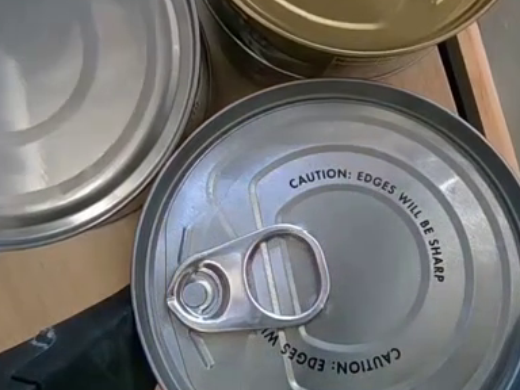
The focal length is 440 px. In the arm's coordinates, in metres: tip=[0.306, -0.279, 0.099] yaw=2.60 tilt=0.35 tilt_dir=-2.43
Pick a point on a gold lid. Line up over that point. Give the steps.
Gold lid: pixel (348, 14)
Spot straight below the gripper: (349, 299)
Error right in the picture ≈ -0.002 m
Error up in the picture ≈ 0.065 m
Picture right, in the arm's axes = (cos(yaw), sin(yaw)) = (cos(2.60), sin(2.60)) = (-0.857, 0.516)
Picture up, in the arm's axes = (-sin(yaw), cos(yaw)) = (-0.516, -0.857)
Move = error right · picture right + error up · picture up = -0.002 · (-0.857, 0.516) + 0.065 · (-0.516, -0.857) = (-0.032, -0.057) m
New position = tip + move = (0.306, -0.279) + (-0.032, -0.057) = (0.274, -0.336) m
Distance to move = √((-0.032)² + (-0.057)²) = 0.065 m
Lined up before the move (within 0.02 m)? 0.065 ≥ 0.02, so no
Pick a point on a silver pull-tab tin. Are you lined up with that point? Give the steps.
Silver pull-tab tin: pixel (341, 270)
Spot straight below the gripper: (349, 299)
Error right in the picture ≈ -0.005 m
Error up in the picture ≈ 0.010 m
Picture right, in the arm's axes = (cos(yaw), sin(yaw)) = (cos(2.60), sin(2.60)) = (-0.857, 0.516)
Picture up, in the arm's axes = (-sin(yaw), cos(yaw)) = (-0.516, -0.857)
Move = error right · picture right + error up · picture up = -0.005 · (-0.857, 0.516) + 0.010 · (-0.516, -0.857) = (-0.001, -0.011) m
New position = tip + move = (0.306, -0.279) + (-0.001, -0.011) = (0.305, -0.290) m
Distance to move = √((-0.001)² + (-0.011)²) = 0.011 m
Lined up (within 0.02 m)? 0.011 < 0.02, so yes
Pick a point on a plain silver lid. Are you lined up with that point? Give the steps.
Plain silver lid: pixel (25, 94)
Spot straight below the gripper: (349, 299)
Error right in the picture ≈ -0.070 m
Error up in the picture ≈ 0.046 m
Picture right, in the arm's axes = (cos(yaw), sin(yaw)) = (cos(2.60), sin(2.60)) = (-0.857, 0.516)
Picture up, in the arm's axes = (-sin(yaw), cos(yaw)) = (-0.516, -0.857)
Move = error right · picture right + error up · picture up = -0.070 · (-0.857, 0.516) + 0.046 · (-0.516, -0.857) = (0.036, -0.076) m
New position = tip + move = (0.306, -0.279) + (0.036, -0.076) = (0.342, -0.355) m
Distance to move = √(0.036² + (-0.076)²) = 0.084 m
Lined up (within 0.02 m)? 0.084 ≥ 0.02, so no
